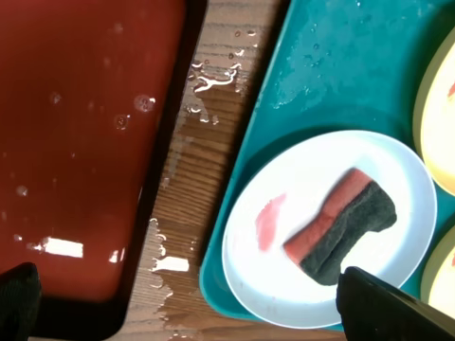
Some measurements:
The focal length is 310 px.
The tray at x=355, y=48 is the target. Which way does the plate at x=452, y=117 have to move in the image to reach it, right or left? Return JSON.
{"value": "left"}
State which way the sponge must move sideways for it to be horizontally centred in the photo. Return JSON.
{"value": "left"}
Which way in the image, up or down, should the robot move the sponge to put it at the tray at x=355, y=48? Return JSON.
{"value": "up"}
